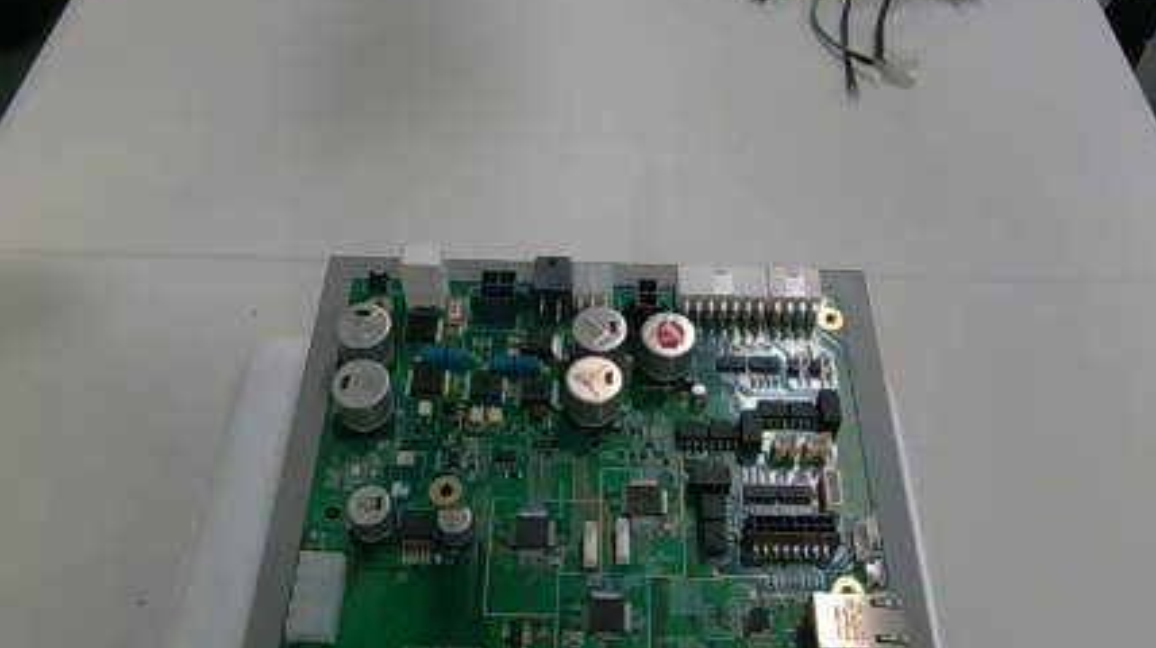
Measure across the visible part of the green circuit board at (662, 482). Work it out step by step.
Physical size ~ 16.8 cm
Endpoints: (315, 476), (869, 486)
Size in the image = sqrt((869 - 315)**2 + (486 - 476)**2) = 554 px
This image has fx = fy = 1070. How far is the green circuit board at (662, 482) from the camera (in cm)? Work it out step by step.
Depth = focal length * physical size / size in the image = 1070 * 16.8 / 554 = 32.4 cm
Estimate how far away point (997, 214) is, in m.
0.613
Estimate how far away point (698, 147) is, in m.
0.637
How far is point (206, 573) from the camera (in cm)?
33.4
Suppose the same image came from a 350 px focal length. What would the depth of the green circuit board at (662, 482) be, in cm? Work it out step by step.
Depth = focal length * physical size / size in the image = 350 * 16.8 / 554 = 10.6 cm
